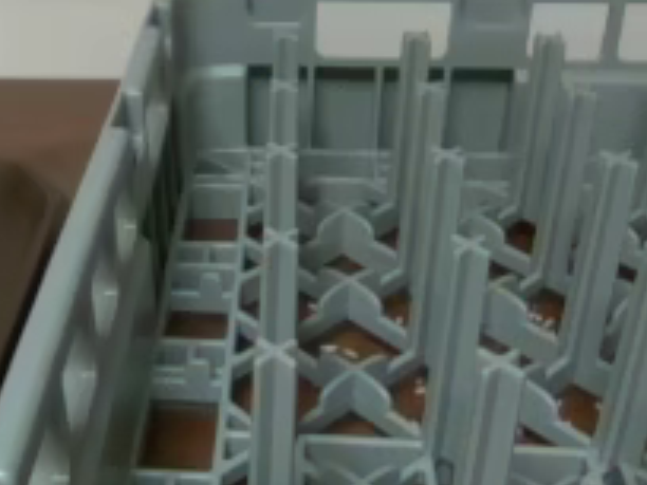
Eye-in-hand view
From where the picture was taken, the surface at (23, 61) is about 60.3 centimeters away.
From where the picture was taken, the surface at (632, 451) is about 32.9 centimeters away.
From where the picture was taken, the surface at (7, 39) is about 59.5 centimeters away.
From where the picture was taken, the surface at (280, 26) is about 47.5 centimeters away.
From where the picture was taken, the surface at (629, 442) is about 32.8 centimeters away.
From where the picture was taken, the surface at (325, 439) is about 33.5 centimeters away.
